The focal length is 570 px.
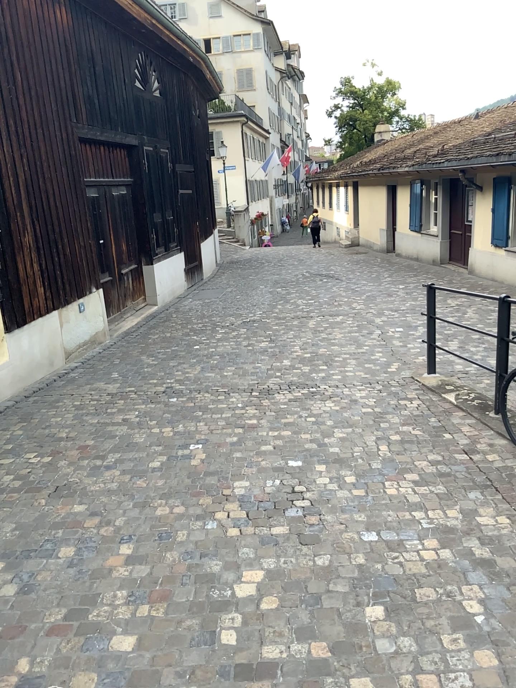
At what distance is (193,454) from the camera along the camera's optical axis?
423 centimetres

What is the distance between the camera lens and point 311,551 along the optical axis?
2.90 metres

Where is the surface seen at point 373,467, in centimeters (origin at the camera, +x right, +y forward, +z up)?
(78, 384, -88)

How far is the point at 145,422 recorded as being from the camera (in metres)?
4.99

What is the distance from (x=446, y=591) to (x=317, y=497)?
1.08 metres

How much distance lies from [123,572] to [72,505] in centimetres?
89

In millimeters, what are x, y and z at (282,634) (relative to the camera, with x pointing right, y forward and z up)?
(102, 2305, -1198)

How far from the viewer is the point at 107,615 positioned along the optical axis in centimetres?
248

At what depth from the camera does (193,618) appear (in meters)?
2.44

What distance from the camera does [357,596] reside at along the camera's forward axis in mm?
2514

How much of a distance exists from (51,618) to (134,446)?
6.59 ft

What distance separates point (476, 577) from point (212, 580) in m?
1.21

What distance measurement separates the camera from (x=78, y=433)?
4824 millimetres

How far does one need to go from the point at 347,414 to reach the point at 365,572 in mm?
2269

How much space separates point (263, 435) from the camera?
14.9ft

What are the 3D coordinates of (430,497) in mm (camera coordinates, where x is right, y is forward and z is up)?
(1023, 3383, -949)

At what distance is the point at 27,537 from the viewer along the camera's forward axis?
10.5 ft
